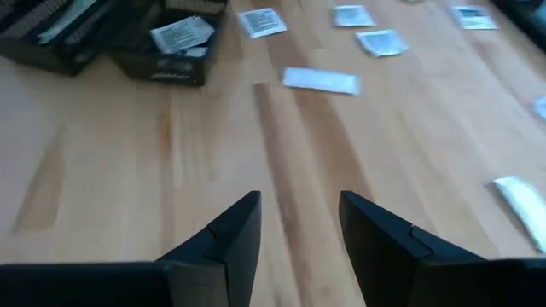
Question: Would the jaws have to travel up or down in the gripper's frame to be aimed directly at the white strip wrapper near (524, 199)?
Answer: Down

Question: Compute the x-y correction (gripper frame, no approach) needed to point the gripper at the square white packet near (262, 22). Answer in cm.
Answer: 3.3 cm to the left; 9.0 cm up

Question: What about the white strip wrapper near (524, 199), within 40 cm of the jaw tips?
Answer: Yes

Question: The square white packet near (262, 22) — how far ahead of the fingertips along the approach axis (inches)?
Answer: 12.4 in

